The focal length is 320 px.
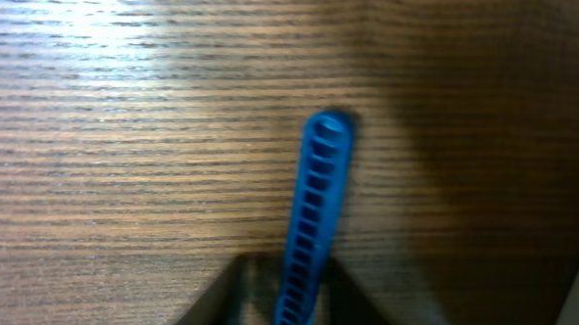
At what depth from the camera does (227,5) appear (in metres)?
0.069

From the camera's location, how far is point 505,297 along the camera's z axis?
0.108m

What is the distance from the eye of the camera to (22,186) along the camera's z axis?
0.084 metres

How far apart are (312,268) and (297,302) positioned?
0.047 ft

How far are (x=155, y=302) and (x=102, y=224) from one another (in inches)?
1.25

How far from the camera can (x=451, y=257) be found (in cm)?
10.0

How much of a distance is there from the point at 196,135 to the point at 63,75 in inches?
1.30

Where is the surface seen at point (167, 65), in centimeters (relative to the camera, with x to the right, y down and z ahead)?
(-2.9, -2.3, 7.4)

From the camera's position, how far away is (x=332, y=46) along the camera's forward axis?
0.243 ft

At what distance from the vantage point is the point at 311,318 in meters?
0.096

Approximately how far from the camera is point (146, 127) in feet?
0.261

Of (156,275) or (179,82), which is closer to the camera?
(179,82)

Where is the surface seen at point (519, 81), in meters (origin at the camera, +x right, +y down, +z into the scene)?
(0.058, -0.020, 0.079)

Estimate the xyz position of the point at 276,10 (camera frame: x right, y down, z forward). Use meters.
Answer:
(-0.003, -0.034, 0.070)

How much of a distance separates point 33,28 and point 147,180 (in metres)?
0.042

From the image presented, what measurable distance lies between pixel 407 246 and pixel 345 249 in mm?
19

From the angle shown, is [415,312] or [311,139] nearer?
[311,139]

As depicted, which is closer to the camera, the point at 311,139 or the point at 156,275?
the point at 311,139

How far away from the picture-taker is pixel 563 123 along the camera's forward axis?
0.084 metres

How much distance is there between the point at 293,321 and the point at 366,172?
5.2 centimetres

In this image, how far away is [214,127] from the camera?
0.264ft
